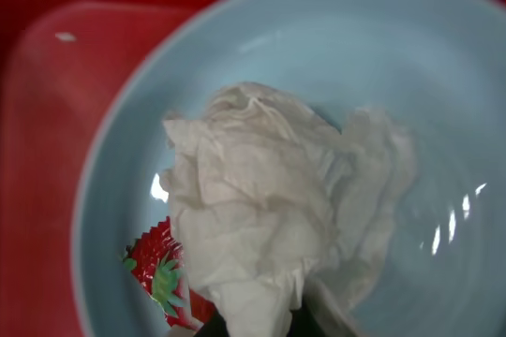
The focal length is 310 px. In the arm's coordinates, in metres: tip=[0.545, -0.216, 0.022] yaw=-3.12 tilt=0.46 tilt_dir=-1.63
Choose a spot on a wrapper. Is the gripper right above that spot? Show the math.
Wrapper: at (157, 272)
Going straight down, the gripper lands at: (261, 258)
Error right in the image ≈ -0.039 m
Error up in the image ≈ -0.005 m
Image right, in the arm's axes = (cos(yaw), sin(yaw)) = (cos(-3.12), sin(-3.12)) = (-1.000, -0.022)
Image up, in the arm's axes = (-sin(yaw), cos(yaw)) = (0.022, -1.000)
Move = error right × image right + error up × image up = -0.039 × (-1.000, -0.022) + (-0.005) × (0.022, -1.000) = (0.039, 0.006) m
New position = tip + move = (0.545, -0.216) + (0.039, 0.006) = (0.584, -0.210) m
Distance to move = √(0.039² + 0.006²) = 0.039 m
Lined up (within 0.02 m)? 0.039 ≥ 0.02, so no
